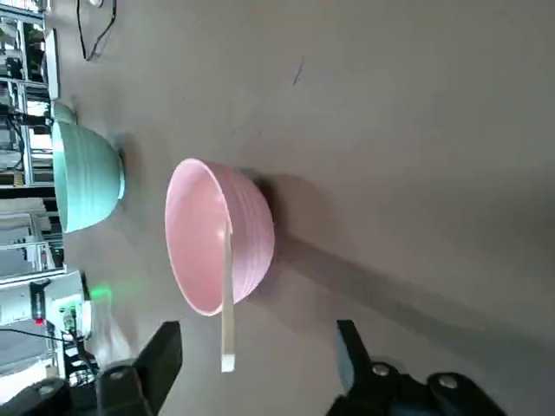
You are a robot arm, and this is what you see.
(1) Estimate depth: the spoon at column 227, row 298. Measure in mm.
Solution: Roughly 135 mm
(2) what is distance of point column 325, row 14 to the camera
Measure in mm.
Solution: Roughly 211 mm
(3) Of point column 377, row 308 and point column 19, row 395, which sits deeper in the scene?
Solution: Point column 377, row 308
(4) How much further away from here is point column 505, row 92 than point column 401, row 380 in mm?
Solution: Roughly 39 mm
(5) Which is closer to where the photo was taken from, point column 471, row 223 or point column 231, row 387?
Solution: Point column 471, row 223
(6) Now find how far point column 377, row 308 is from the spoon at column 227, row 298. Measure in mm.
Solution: Roughly 103 mm
